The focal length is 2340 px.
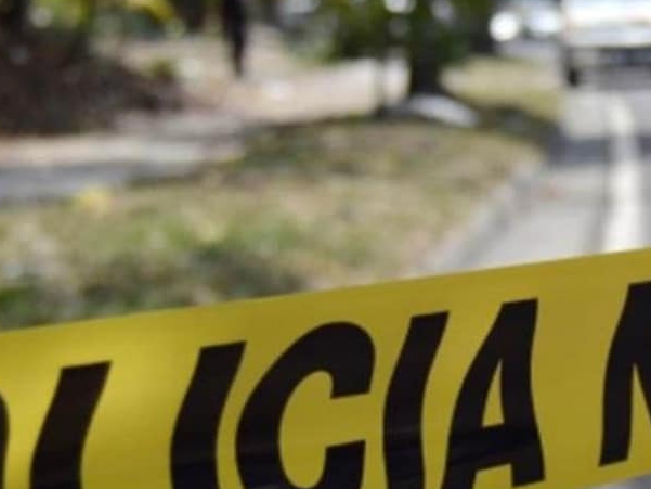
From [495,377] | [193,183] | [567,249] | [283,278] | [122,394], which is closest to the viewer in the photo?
[122,394]

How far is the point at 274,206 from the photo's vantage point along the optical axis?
1591 centimetres

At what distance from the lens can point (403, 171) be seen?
1929 cm

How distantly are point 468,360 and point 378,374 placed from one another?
18cm

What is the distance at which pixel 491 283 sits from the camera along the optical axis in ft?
11.0

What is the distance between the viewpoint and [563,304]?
3478 mm

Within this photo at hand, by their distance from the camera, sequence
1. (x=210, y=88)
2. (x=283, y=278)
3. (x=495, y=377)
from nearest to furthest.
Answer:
(x=495, y=377), (x=283, y=278), (x=210, y=88)

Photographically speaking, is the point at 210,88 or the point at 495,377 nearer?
the point at 495,377

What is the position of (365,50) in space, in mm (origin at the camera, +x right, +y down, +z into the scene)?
(455, -2201, 26693)

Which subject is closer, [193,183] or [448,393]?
[448,393]

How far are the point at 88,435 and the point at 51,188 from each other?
1724cm

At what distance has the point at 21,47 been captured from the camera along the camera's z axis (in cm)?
2923

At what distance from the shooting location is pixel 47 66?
29096 mm

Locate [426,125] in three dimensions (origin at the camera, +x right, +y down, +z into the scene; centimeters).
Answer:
(105, -124, 2441)

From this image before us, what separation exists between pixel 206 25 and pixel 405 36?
20980mm

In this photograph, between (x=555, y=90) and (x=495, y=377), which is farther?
(x=555, y=90)

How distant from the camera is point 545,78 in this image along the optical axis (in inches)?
1653

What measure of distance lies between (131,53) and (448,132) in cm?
1486

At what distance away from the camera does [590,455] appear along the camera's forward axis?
11.6 feet

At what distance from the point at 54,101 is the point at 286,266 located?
15343 millimetres

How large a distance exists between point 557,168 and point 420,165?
3189mm

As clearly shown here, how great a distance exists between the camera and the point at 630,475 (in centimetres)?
359

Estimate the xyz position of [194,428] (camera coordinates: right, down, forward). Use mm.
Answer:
(-166, 234, 2969)
